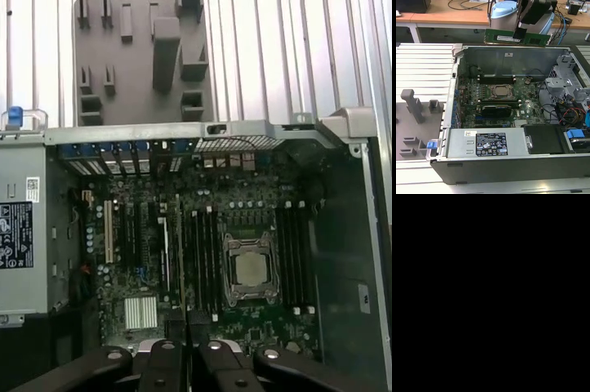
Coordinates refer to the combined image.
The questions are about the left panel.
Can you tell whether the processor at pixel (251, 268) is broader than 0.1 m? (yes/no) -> No.
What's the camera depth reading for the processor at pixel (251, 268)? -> Roughly 0.455 m.
